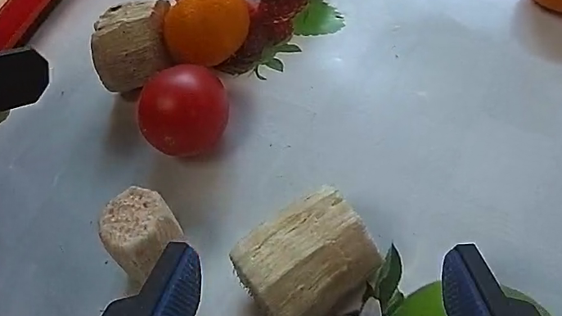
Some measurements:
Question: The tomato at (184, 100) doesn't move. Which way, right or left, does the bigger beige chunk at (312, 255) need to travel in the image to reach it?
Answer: left

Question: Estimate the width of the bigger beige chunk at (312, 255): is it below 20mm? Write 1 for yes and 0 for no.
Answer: 0

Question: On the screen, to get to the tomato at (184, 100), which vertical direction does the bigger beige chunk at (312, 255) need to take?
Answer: up

